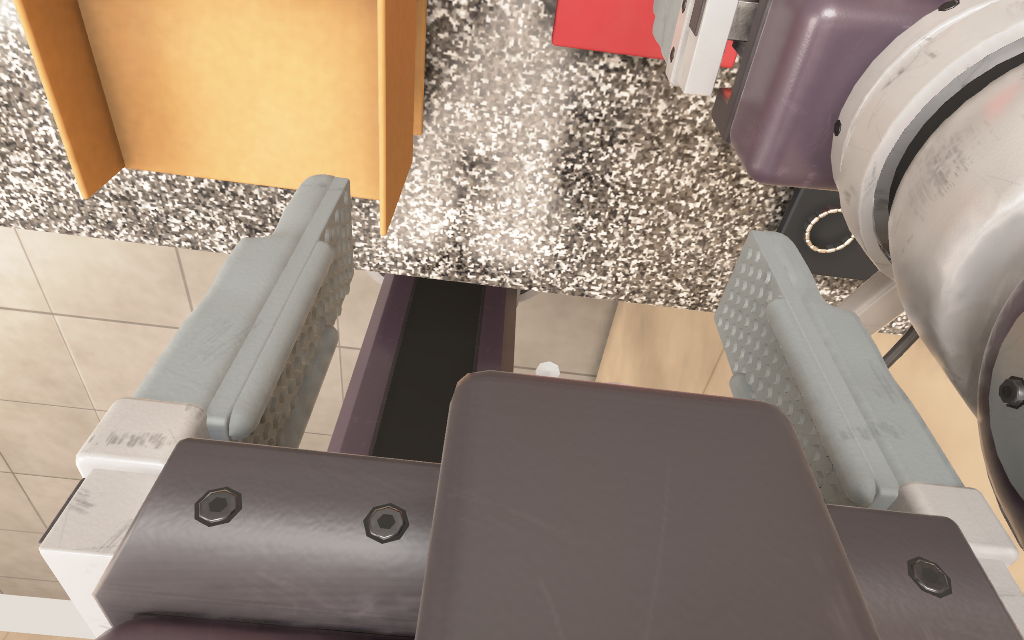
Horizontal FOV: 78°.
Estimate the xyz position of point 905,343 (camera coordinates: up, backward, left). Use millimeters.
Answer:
(-6, -159, -99)

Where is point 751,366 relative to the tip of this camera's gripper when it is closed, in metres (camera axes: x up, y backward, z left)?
(-0.027, 0.016, -0.046)

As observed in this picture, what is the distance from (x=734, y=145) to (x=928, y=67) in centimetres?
6.0

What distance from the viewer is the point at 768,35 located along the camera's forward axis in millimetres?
165

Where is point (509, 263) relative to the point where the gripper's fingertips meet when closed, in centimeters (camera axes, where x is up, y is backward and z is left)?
(2.1, -26.3, 1.0)

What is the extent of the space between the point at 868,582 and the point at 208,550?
70mm

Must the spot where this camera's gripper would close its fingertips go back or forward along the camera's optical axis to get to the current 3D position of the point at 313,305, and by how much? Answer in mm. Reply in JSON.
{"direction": "back", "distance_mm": 30}

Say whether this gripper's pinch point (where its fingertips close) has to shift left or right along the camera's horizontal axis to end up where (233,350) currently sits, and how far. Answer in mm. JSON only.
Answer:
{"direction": "left", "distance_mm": 51}

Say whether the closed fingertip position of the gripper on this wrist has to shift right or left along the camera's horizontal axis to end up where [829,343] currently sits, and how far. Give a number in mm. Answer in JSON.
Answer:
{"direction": "right", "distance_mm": 51}

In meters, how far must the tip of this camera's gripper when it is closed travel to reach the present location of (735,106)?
0.08

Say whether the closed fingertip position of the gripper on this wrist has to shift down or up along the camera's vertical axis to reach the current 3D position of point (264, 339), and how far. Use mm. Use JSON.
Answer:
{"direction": "down", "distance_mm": 20}

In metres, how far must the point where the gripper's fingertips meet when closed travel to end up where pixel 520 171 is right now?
0.23

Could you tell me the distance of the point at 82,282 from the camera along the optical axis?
160.2 cm

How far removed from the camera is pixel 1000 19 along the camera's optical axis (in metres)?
0.12

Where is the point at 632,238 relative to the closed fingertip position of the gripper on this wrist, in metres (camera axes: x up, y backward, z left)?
(0.035, -0.247, -0.069)

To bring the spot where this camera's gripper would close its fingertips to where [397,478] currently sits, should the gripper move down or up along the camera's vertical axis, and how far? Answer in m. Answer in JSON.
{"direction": "down", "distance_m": 0.035}

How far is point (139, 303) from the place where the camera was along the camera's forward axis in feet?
5.38

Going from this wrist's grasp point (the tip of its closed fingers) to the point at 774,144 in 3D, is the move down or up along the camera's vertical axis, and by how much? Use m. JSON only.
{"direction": "up", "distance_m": 0.029}

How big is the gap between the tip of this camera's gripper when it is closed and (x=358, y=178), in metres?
0.16

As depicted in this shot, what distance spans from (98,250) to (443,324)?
3.429ft
